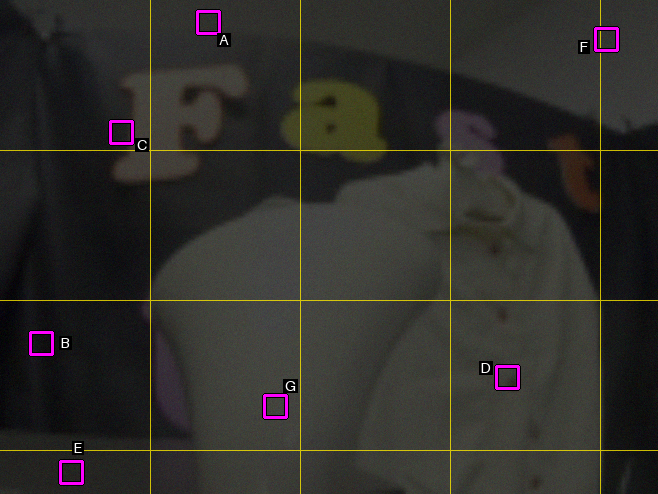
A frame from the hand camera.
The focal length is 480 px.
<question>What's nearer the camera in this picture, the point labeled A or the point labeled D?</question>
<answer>the point labeled D</answer>
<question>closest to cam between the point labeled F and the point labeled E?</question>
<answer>the point labeled E</answer>
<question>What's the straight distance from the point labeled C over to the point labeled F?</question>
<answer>roughly 2.011 metres</answer>
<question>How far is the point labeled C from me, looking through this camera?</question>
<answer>roughly 0.852 metres</answer>
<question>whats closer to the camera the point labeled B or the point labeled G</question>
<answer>the point labeled G</answer>
